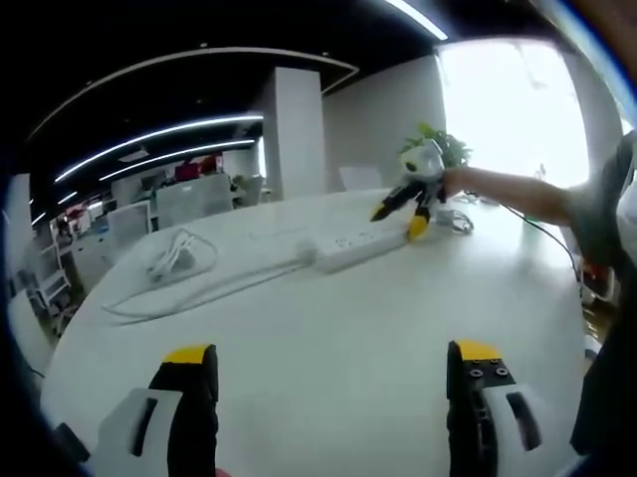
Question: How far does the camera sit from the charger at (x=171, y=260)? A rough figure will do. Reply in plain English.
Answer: The distance between the lens and the charger at (x=171, y=260) is 28 cm.

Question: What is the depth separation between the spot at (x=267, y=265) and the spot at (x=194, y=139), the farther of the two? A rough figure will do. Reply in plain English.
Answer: Depth-wise, the spot at (x=194, y=139) exceeds the spot at (x=267, y=265) by 302 cm.

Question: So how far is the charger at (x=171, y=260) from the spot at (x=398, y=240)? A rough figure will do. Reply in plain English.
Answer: The estimated distance from the spot at (x=398, y=240) to the charger at (x=171, y=260) is 37 cm.

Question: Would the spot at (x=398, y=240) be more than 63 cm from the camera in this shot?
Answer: no

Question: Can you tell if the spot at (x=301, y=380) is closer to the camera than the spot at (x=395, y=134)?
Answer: yes

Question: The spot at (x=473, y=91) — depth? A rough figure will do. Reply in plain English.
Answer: The distance between the lens and the spot at (x=473, y=91) is 133 cm.

